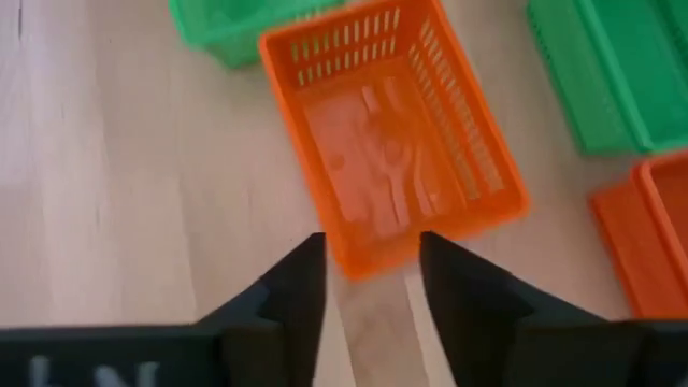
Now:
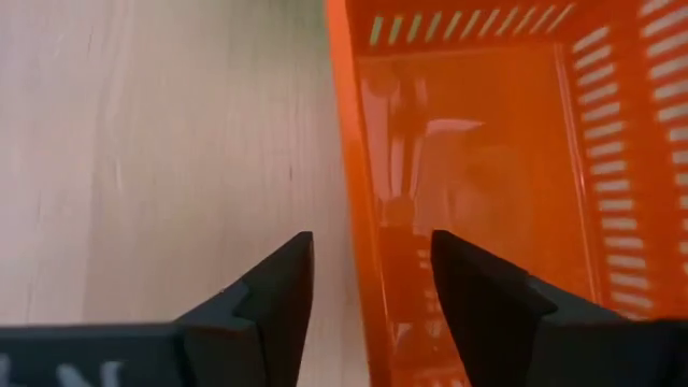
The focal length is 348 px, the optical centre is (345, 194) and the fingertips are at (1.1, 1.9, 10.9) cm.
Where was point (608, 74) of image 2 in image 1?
[426, 75]
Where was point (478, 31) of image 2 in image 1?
[353, 62]
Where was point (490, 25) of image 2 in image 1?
[358, 58]
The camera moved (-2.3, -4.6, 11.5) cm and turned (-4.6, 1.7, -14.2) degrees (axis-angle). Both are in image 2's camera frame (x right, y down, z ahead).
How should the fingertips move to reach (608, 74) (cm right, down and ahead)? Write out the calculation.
Match in image 1: (426, 75)
Lens distortion: small
Corrected for the turn = (426, 75) rotated by (4.6, -1.7, 14.2) degrees = (448, 67)
Disparity in x = 448 - 608 = -160 px
Pixels from centre = 448 - 345 = 103 px
Depth = (focal length × move right - pixels from centre × move ahead) / disparity = (348 × (-2.3) - 103 × 11.5) / (-160) = (-800.4 - 1184.5) / (-160) = -1984.9 / (-160) = 12.4 cm
Right of the camera = (x - centre x) × depth / focal length = (608 - 345) × 12.4 / 348 = 9.4 cm
Down from the camera = (y - centre y) × depth / focal length = (74 - 194) × 12.4 / 348 = -4.3 cm
From the fingertips = (right, down, depth) - fingertips = (9.4, -4.3, 12.4) - (1.1, 1.9, 10.9) = (8.3, -6.2, 1.5) cm
Would the fingertips close on that exact spot? no
